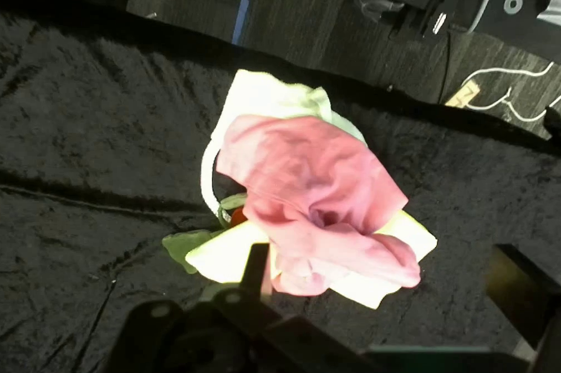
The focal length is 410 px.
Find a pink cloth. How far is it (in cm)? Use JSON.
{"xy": [326, 195], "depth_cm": 40.6}
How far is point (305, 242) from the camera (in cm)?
38.8
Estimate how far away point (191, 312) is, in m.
0.12
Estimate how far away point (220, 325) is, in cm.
11.0
